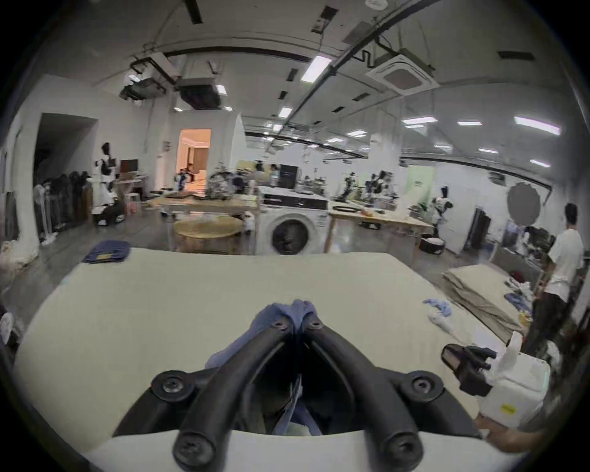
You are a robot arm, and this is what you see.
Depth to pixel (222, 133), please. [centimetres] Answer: 496.4 cm
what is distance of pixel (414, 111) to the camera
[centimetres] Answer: 487.3 cm
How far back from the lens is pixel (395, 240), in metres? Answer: 3.838 m
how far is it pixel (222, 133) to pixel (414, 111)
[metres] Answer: 7.538 m
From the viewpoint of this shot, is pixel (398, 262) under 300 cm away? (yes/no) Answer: yes
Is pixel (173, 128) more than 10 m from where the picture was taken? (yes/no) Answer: no
